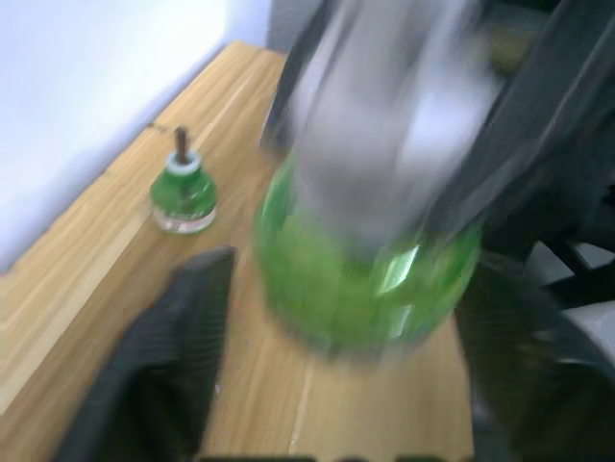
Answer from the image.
Please tell me whether the spot at 110,157 or the bare dark wick at 181,146 is farther from the camera.
spot at 110,157

Not the pixel distance, the real one: how far is the bare dark wick at 181,146 from the spot at 559,412 (cm)? Digits only.
24.5

Looking from the camera, how much further away is the spot at 195,195 than the spot at 559,412 (cm)? Digits only.
21.1

